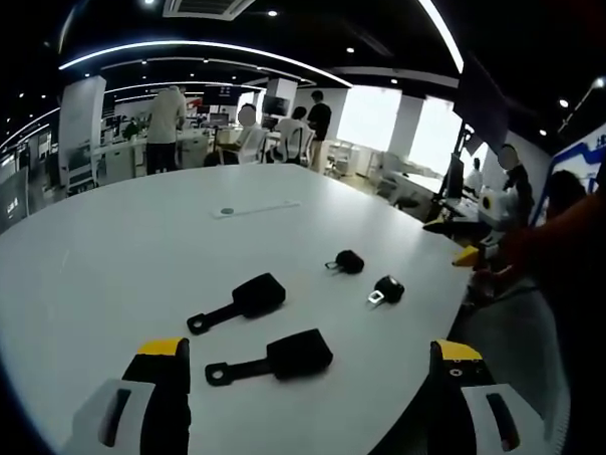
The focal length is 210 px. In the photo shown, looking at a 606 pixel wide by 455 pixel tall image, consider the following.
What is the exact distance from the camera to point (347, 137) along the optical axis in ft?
17.66

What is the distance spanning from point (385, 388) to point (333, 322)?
131 mm

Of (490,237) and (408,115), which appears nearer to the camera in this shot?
(490,237)

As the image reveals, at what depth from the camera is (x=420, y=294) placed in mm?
387

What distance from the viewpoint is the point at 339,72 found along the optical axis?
464.9 centimetres

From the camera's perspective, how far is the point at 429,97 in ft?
11.94

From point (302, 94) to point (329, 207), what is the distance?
666.1 centimetres

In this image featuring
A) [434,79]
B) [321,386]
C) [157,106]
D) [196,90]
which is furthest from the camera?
[196,90]

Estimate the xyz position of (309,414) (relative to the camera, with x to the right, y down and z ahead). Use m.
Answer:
(0.006, 0.207, 0.169)

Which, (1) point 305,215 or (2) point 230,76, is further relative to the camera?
(2) point 230,76

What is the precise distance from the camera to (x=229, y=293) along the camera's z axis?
1.035 feet

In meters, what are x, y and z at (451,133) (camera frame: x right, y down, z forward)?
(3.263, -2.159, 3.527)

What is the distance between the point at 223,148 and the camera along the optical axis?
8.101 ft

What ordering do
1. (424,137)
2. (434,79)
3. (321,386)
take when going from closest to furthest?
1. (321,386)
2. (434,79)
3. (424,137)

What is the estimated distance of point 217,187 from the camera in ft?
2.40

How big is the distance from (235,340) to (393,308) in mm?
275

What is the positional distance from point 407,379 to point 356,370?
0.08 meters

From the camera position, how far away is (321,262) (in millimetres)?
437

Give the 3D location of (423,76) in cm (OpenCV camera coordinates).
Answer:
(257.8, -334.7, 321.0)

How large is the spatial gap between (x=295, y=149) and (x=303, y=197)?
7.670ft

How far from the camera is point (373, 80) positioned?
4422 mm

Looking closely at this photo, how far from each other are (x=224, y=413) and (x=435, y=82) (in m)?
5.47

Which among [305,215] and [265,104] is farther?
[265,104]
